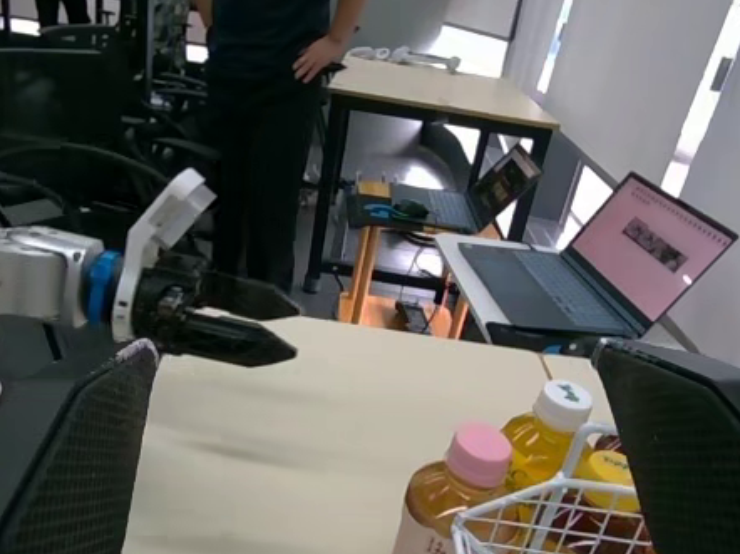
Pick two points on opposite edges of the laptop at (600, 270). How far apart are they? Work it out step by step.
Actual size ~ 38.8 cm
Edges: (502, 311), (715, 222)
Apparent size = sqrt((715 - 502)**2 + (311 - 222)**2) = 231 px
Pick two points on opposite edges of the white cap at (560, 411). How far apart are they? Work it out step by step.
Actual size ~ 2.9 cm
Edges: (552, 429), (575, 384)
Apparent size = sqrt((575 - 552)**2 + (429 - 384)**2) = 51 px
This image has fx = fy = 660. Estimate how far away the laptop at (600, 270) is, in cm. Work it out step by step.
Distance = focal length * actual size / apparent size = 660 * 38.8 / 231 = 110.9 cm
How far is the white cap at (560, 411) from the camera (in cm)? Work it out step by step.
Distance = focal length * actual size / apparent size = 660 * 2.9 / 51 = 37.5 cm
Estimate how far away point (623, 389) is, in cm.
9.6
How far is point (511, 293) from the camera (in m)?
1.151
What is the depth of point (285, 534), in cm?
44.6
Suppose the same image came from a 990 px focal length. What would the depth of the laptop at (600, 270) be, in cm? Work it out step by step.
Distance = focal length * actual size / apparent size = 990 * 38.8 / 231 = 166.3 cm
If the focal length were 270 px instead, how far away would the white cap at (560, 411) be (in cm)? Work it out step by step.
Distance = focal length * actual size / apparent size = 270 * 2.9 / 51 = 15.4 cm
